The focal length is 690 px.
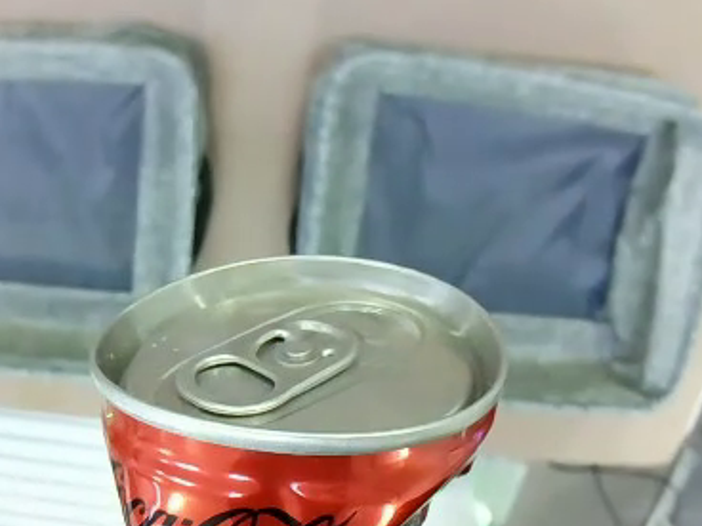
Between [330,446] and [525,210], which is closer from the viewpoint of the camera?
[330,446]

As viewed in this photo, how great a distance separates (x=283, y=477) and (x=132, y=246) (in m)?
0.417

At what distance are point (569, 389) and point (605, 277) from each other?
0.100 meters

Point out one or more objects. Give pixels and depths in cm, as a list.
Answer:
- can (289, 492): 9.7 cm

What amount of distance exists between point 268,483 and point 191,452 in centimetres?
1.2

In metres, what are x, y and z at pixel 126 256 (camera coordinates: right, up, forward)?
(-0.161, 0.006, 0.487)

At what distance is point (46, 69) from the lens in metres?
0.425

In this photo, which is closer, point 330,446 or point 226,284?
point 330,446

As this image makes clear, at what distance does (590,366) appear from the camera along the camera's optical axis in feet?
1.757

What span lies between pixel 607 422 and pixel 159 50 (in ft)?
1.604

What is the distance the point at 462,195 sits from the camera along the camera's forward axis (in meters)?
0.499

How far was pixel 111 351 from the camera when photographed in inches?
4.87

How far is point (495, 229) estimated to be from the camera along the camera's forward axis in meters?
0.513

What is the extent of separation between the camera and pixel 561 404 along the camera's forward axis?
0.483m

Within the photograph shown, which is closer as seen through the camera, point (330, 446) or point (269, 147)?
point (330, 446)

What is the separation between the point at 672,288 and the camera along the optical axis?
0.476 meters

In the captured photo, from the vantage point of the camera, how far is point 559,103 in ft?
1.550

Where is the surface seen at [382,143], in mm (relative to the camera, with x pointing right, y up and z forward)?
(23, 82, 477)
